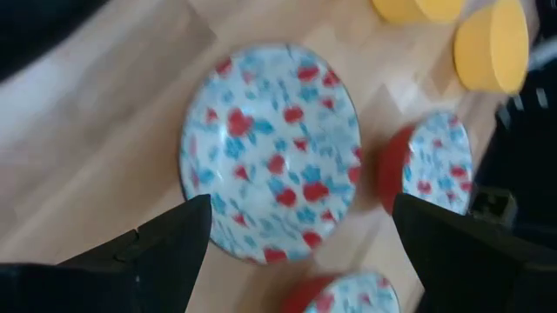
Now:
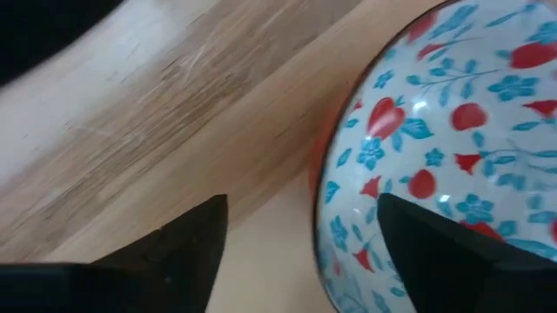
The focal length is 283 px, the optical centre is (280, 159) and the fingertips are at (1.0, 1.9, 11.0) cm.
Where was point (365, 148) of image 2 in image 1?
[229, 144]
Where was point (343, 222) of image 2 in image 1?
[221, 197]
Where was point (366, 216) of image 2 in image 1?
[240, 192]
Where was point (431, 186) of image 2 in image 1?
[283, 164]
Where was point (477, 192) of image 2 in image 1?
[311, 163]
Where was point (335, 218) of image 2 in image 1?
[215, 195]
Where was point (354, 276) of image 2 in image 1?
[229, 229]
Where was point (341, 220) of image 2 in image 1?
[220, 196]
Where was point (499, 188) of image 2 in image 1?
[322, 157]
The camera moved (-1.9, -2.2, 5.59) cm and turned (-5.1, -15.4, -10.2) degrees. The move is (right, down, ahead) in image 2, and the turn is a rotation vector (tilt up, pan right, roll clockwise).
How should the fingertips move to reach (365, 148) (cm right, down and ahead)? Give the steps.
Match in image 1: (229, 144)
Lens distortion: small
Corrected for the turn = (229, 144) rotated by (5.1, 15.4, 10.2) degrees = (311, 117)
Shift in x = 311 - 365 = -54 px
Pixels from centre = 311 - 280 = 31 px
Depth = (focal length × move right - pixels from centre × move ahead) / shift = (283 × (-1.9) - 31 × 5.59) / (-54) = (-537.7 - 173.29) / (-54) = -710.99 / (-54) = 13.2 cm
Right of the camera = (x - centre x) × depth / focal length = (365 - 280) × 13.2 / 283 = 4.0 cm
Down from the camera = (y - centre y) × depth / focal length = (148 - 159) × 13.2 / 283 = -0.5 cm
Offset = (right, down, depth) - fingertips = (4.0, -0.5, 13.2) - (1.0, 1.9, 11.0) = (3.0, -2.4, 2.2) cm
Between the fingers? no
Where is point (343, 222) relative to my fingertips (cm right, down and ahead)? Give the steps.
Match in image 1: (221, 197)
Lens distortion: small
Corrected for the turn = (221, 197) rotated by (5.1, 15.4, 10.2) degrees = (294, 167)
Shift in y = 167 - 222 = -55 px
Pixels from centre = 167 - 159 = 8 px
Depth = (focal length × move down - pixels from centre × move ahead) / shift = (283 × (-2.2) - 8 × 5.59) / (-55) = (-622.6 - 44.72) / (-55) = -667.32 / (-55) = 12.1 cm
Right of the camera = (x - centre x) × depth / focal length = (343 - 280) × 12.1 / 283 = 2.7 cm
Down from the camera = (y - centre y) × depth / focal length = (222 - 159) × 12.1 / 283 = 2.7 cm
Offset = (right, down, depth) - fingertips = (2.7, 2.7, 12.1) - (1.0, 1.9, 11.0) = (1.7, 0.8, 1.1) cm
Between the fingers? maybe
